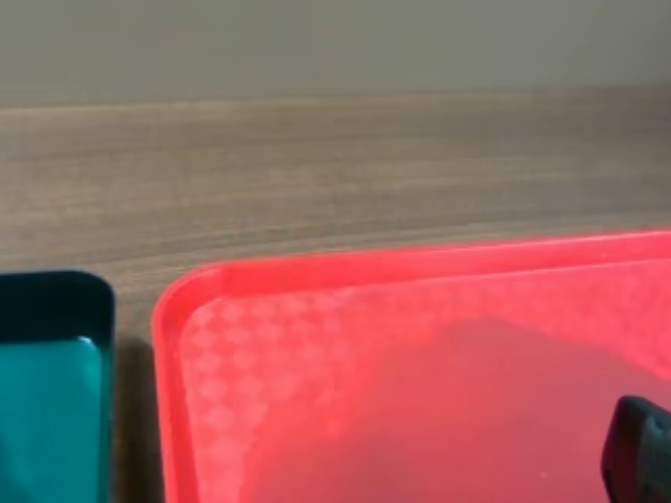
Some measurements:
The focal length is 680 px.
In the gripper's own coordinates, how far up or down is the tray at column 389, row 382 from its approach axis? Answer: down 0.158m
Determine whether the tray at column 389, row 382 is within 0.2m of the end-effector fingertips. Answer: no
